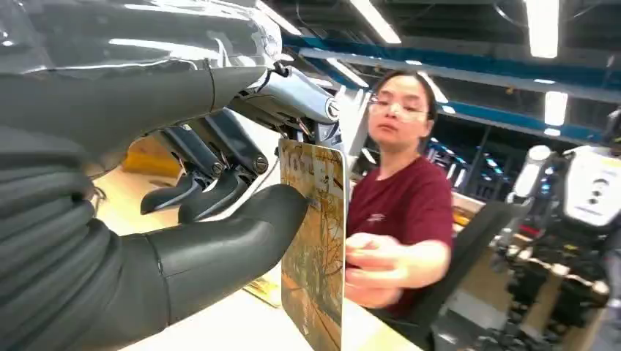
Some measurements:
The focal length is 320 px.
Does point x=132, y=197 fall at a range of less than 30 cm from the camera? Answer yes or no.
no
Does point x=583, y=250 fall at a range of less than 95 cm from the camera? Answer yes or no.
no
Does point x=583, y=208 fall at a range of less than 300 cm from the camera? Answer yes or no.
yes
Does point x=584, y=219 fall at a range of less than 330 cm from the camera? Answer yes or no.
yes
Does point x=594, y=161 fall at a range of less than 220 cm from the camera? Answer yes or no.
yes
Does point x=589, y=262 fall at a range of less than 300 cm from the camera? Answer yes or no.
yes
